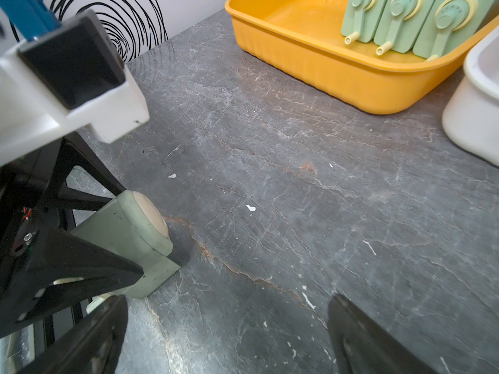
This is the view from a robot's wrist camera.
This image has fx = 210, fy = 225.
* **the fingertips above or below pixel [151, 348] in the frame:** above
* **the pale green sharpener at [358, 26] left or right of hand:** right
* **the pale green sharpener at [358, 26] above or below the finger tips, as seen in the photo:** above
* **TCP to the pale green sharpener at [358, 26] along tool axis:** 12.8 in
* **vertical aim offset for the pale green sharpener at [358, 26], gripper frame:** up by 5.9 in
